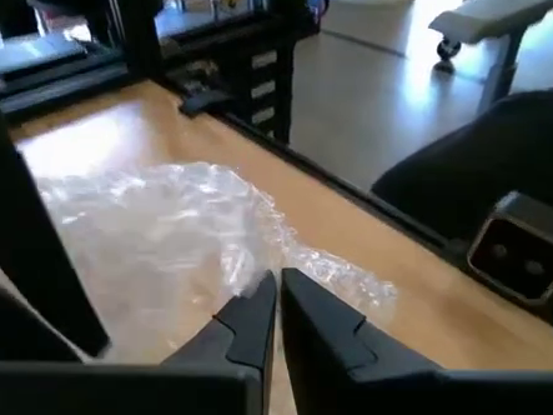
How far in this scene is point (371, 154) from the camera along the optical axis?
1.551 metres

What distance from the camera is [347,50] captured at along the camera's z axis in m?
2.349

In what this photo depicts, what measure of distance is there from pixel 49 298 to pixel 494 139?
24.46 inches

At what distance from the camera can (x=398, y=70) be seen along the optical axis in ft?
6.956

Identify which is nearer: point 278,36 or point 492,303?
point 492,303

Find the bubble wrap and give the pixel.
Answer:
(244, 266)

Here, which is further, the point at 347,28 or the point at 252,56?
the point at 347,28

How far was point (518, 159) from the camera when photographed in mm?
549

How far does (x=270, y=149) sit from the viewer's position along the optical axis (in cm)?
38.0

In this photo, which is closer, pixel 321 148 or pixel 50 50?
pixel 50 50

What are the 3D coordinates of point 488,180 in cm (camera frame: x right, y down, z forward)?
(26.8, -3.4, 53.9)

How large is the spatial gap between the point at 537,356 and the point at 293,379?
0.636 feet

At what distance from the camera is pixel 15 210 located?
61mm

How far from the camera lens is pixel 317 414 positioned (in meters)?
0.069

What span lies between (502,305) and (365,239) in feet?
0.292

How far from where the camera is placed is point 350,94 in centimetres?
192.4

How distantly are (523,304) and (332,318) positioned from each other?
215 mm

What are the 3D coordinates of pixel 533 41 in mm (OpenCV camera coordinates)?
(1087, -703, 1828)
